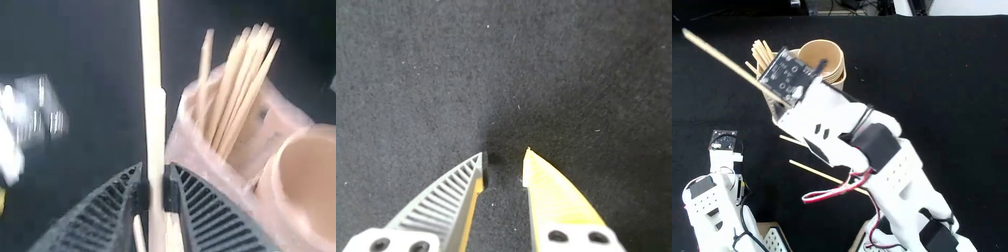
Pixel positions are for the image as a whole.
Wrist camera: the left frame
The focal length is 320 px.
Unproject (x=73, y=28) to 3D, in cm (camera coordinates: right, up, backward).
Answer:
(-12.4, 12.8, -42.8)

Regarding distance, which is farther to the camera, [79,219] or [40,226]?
[40,226]

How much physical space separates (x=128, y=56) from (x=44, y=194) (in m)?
0.199

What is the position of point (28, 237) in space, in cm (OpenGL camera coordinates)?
(-13.0, -10.4, -31.3)

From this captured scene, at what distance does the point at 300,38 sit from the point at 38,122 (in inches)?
16.36

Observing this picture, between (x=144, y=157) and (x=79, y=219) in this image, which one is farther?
(x=144, y=157)

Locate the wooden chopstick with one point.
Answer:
[150,55]

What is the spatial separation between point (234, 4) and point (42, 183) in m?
0.393

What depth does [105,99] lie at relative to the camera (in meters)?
0.392

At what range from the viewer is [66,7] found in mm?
441

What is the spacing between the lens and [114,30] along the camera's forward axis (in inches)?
17.36

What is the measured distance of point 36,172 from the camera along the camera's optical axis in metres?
0.340

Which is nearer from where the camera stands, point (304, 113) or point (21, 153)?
point (21, 153)

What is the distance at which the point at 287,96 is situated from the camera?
0.456 m

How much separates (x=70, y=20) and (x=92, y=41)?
4.3 centimetres

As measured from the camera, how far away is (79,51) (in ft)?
1.360

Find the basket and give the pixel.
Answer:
(195, 138)

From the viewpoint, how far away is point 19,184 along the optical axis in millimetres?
332

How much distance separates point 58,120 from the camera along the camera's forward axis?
36.9 centimetres
